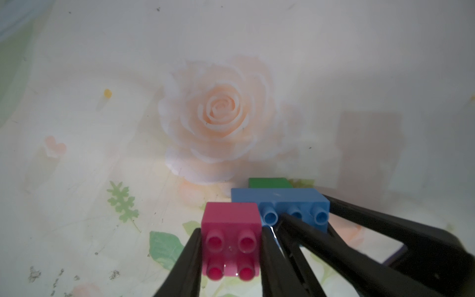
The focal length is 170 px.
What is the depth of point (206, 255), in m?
0.09
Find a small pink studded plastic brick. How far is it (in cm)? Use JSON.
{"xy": [231, 225], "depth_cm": 8.5}
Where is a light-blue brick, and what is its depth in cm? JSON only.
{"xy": [304, 203], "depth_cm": 11.0}
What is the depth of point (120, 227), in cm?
14.8
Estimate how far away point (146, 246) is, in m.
0.15
